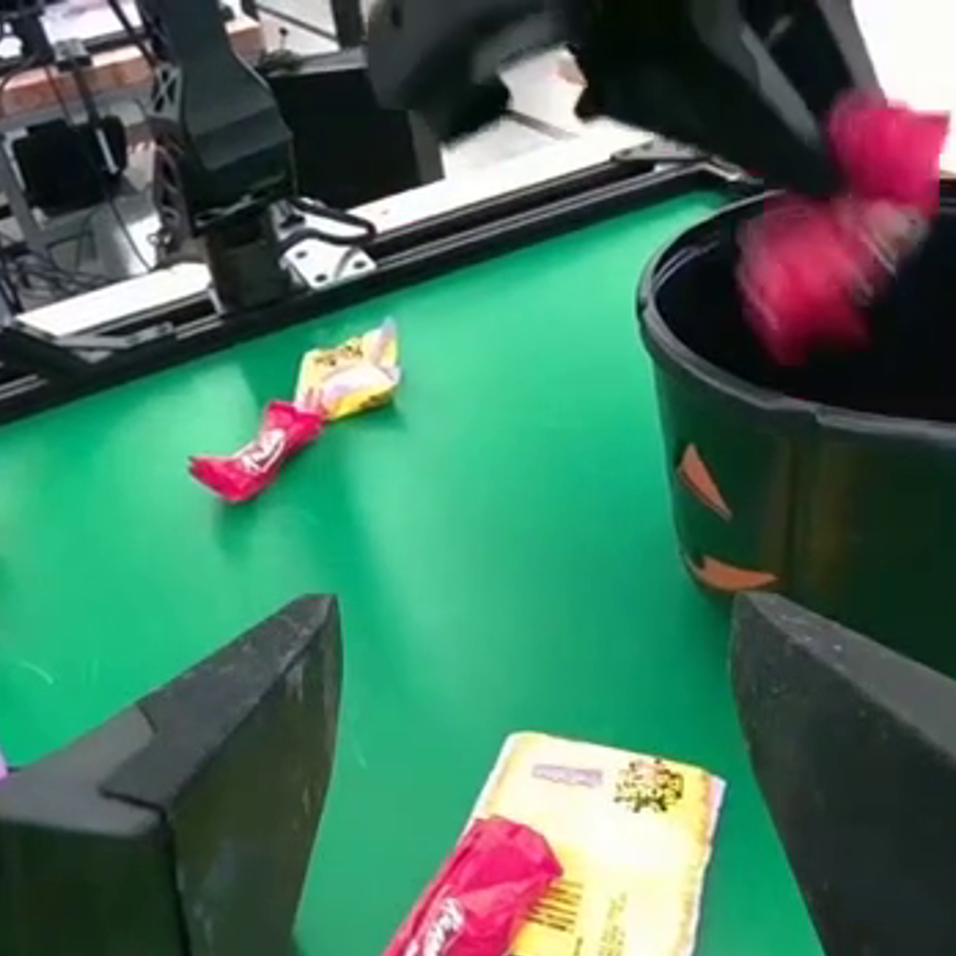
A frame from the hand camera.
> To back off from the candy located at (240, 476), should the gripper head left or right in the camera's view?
Right
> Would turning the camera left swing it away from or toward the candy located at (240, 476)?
Toward
